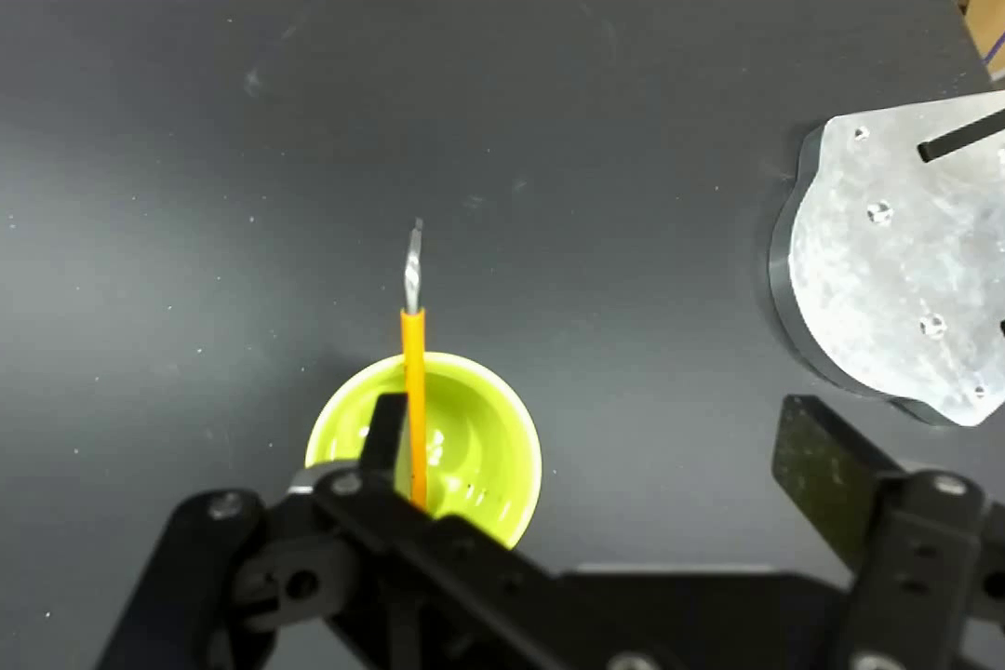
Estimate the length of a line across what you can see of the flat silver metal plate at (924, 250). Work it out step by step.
Real size: about 18.3 cm
Edge pixels: (915, 103), (915, 417)
Size in pixels = 417 - 103 = 314 px
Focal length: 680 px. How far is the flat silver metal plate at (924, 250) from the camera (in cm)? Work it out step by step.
Distance from the camera = focal length * real size / size in pixels = 680 * 18.3 / 314 = 39.6 cm
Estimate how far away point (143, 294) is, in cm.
33.0
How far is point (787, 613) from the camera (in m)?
0.088
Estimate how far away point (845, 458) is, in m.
0.131
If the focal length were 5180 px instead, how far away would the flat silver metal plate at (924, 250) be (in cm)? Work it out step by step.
Distance from the camera = focal length * real size / size in pixels = 5180 * 18.3 / 314 = 301.9 cm
